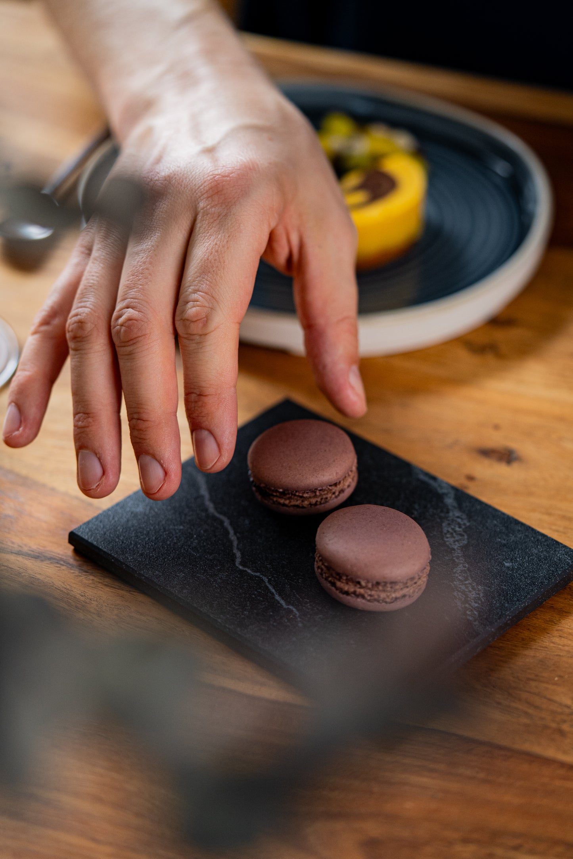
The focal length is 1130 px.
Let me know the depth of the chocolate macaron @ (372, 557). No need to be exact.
43 centimeters
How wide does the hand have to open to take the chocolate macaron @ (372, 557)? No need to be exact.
4 centimeters
